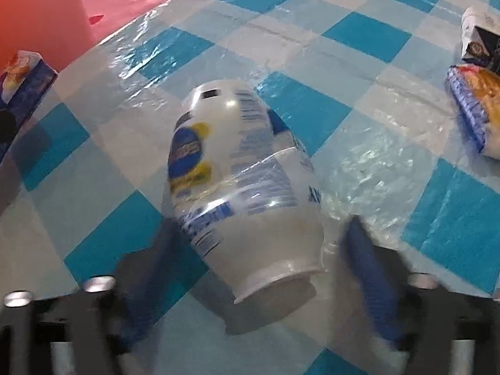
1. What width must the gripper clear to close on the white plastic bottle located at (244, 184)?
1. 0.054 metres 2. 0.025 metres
1
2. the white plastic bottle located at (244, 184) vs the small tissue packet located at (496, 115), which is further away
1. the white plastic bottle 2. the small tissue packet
2
